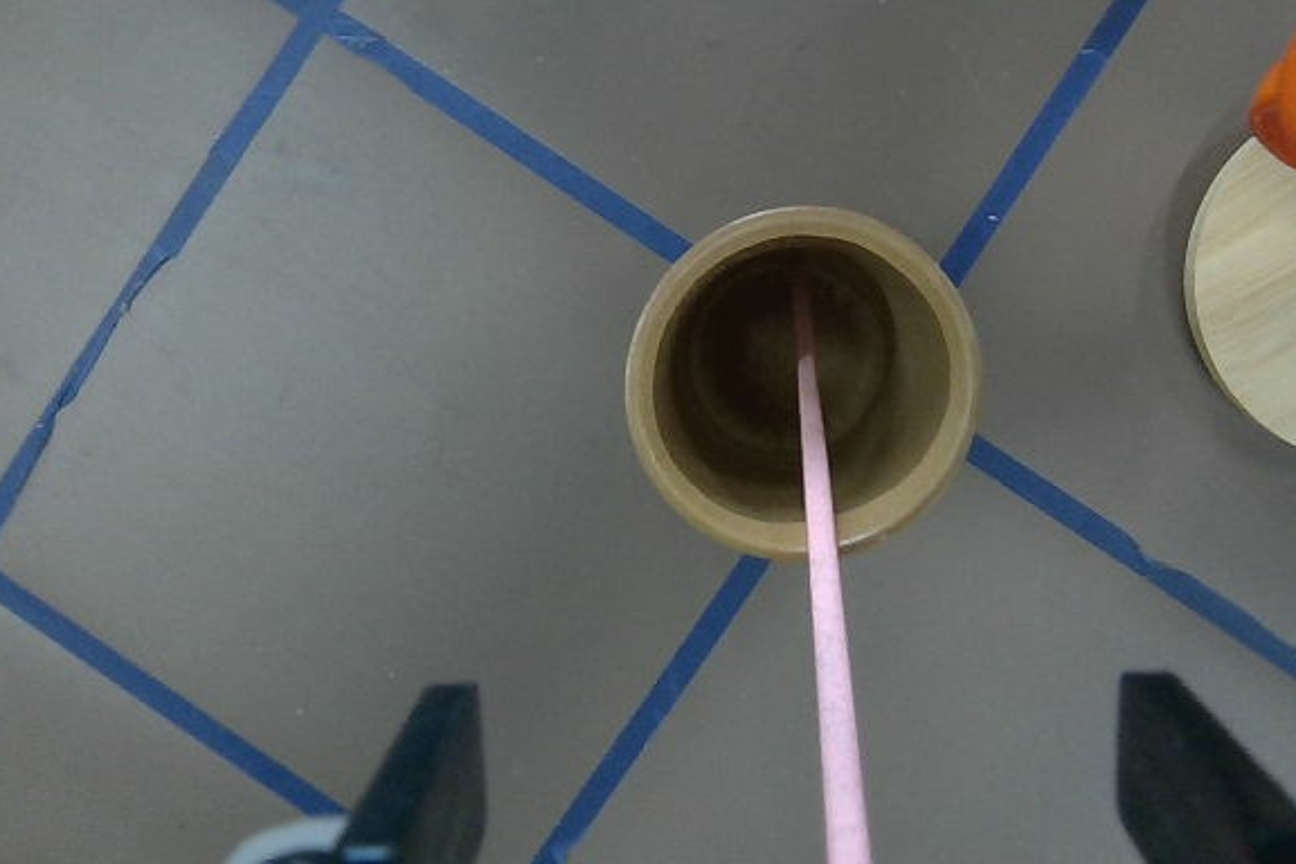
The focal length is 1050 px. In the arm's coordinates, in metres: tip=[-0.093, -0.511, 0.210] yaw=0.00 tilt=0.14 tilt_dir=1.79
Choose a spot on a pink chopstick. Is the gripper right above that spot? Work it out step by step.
Pink chopstick: at (842, 795)
Spot straight below the gripper: (770, 502)
Gap right in the image ≈ 0.008 m
Gap up in the image ≈ -0.019 m
Image right, in the arm's axes = (cos(yaw), sin(yaw)) = (cos(0.00), sin(0.00)) = (1.000, 0.000)
Image up, in the arm's axes = (-sin(yaw), cos(yaw)) = (0.000, 1.000)
Move = gap right × image right + gap up × image up = 0.008 × (1.000, 0.000) + (-0.019) × (0.000, 1.000) = (0.008, -0.019) m
New position = tip + move = (-0.093, -0.511) + (0.008, -0.019) = (-0.085, -0.530) m
Length of the move = √(0.008² + (-0.019)²) = 0.021 m
Lined up (within 0.02 m)? 0.021 ≥ 0.02, so no
